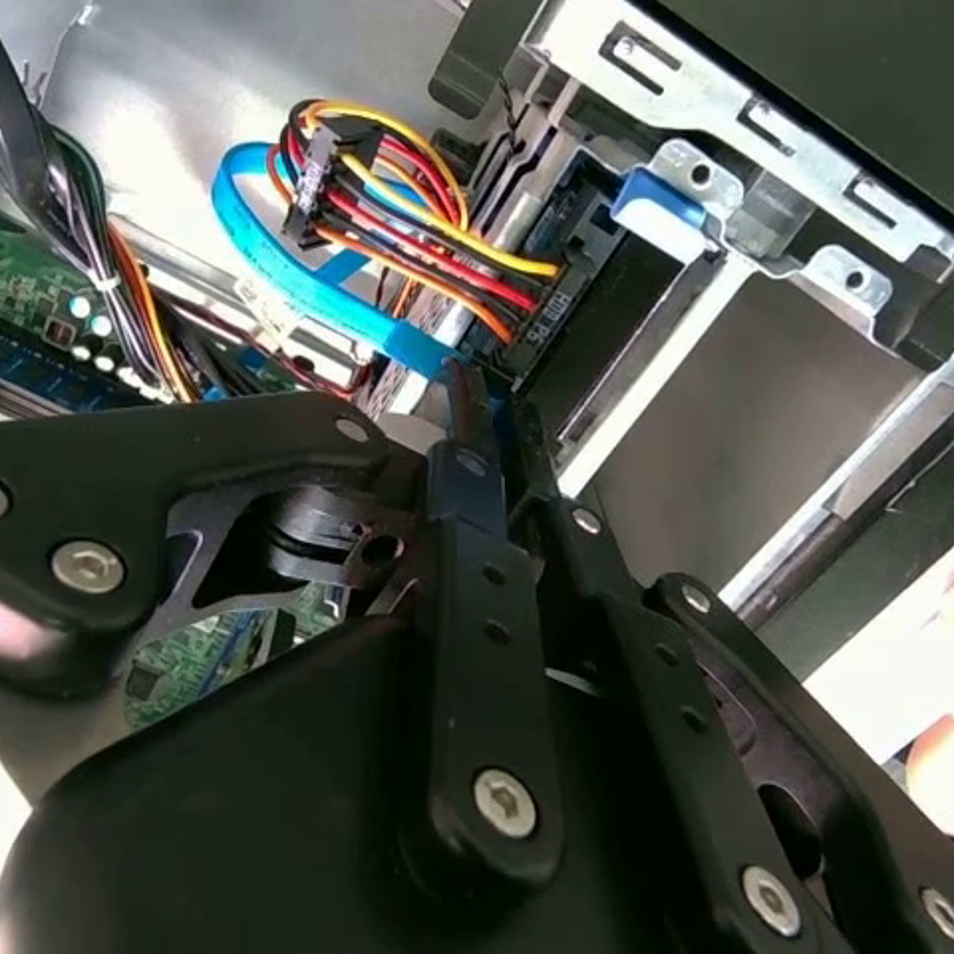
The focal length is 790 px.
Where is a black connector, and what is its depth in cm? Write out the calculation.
Position in the image: (338, 138)
Edge pixels: (290, 236), (361, 119)
Size in the image = sqrt((361 - 290)^2 + (236 - 119)^2) = 137 px
Physical size: about 2.4 cm
Distance = focal length * physical size / size in the image = 790 * 2.4 / 137 = 13.8 cm
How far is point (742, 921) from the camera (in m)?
0.063
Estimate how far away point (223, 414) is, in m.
0.104
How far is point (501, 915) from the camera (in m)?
0.064
